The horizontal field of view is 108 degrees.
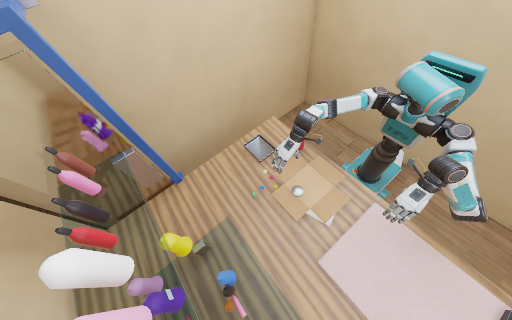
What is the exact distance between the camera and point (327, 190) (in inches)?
41.04

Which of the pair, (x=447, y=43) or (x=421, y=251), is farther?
(x=447, y=43)

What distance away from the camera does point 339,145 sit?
6.827ft

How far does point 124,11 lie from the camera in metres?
0.933

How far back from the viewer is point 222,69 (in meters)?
1.471

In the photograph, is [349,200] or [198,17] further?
[198,17]

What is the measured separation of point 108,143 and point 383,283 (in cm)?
132.2

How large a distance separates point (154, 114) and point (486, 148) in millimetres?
2335

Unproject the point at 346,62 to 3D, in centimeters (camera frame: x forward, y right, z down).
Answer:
(172.9, 83.4, -89.9)

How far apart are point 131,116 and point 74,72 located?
74.1 centimetres

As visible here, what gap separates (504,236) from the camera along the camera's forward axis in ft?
4.769

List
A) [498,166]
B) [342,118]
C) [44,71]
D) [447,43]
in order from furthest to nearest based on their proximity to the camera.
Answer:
[342,118] > [498,166] > [447,43] > [44,71]

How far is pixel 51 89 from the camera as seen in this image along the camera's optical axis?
0.599 meters

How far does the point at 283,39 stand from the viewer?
1.661 m

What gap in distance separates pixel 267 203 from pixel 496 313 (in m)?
0.971

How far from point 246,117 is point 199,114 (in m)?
0.558

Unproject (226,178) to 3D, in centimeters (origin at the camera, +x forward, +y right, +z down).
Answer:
(117.7, -18.5, 11.6)

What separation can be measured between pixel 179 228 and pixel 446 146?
1386mm

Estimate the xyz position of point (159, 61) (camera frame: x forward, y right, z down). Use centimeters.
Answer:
(116.5, -60.0, -61.2)

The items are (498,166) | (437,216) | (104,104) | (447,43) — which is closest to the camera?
(104,104)

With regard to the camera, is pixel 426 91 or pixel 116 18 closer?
pixel 426 91

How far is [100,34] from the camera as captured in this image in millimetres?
931

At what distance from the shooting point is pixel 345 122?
2167 millimetres
